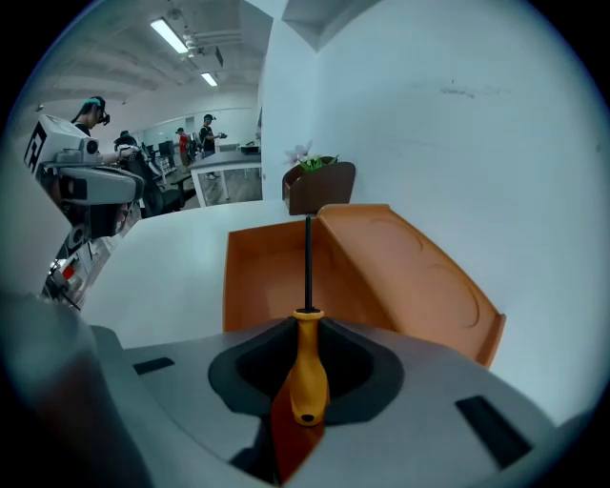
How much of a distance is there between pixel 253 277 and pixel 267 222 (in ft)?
0.557

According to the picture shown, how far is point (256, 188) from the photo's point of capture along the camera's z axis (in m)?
2.987

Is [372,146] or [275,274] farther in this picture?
[372,146]

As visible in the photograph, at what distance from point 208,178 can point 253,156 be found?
9.642 ft

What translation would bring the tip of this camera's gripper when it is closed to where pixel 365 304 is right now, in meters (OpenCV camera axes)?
(0.071, 0.010, 0.035)

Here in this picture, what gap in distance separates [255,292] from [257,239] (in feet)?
0.245

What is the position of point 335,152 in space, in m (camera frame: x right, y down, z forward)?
(0.093, -0.293, 0.401)

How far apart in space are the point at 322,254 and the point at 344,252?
0.221 ft

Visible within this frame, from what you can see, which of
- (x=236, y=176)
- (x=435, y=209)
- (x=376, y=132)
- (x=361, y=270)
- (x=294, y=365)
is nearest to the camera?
(x=294, y=365)

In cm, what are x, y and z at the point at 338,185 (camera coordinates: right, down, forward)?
(8.1, -14.7, 32.9)

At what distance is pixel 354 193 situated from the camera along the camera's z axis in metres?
0.348

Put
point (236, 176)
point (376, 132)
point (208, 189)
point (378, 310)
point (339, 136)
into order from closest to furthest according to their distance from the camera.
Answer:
point (378, 310)
point (376, 132)
point (339, 136)
point (208, 189)
point (236, 176)

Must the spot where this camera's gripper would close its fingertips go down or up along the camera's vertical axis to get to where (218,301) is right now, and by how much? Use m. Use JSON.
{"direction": "down", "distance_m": 0.023}

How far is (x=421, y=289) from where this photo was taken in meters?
0.124

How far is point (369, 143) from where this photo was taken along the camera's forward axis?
0.267 metres

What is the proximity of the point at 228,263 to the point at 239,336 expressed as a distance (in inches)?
4.32

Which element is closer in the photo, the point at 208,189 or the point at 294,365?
the point at 294,365

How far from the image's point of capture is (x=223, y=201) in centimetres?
235.9

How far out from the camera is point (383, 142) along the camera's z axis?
23.2 centimetres

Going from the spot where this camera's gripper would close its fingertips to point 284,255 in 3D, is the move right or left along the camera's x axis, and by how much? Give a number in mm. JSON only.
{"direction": "left", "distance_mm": 26}

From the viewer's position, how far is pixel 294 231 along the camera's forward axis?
0.212 m

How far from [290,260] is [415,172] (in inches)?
10.01

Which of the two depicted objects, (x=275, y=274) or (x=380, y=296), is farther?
(x=275, y=274)

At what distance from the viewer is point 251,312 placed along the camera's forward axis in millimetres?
160

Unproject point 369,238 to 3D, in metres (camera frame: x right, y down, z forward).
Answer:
(0.085, -0.010, 0.182)

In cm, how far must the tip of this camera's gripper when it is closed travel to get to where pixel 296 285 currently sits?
8.5

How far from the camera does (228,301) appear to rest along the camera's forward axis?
0.414ft
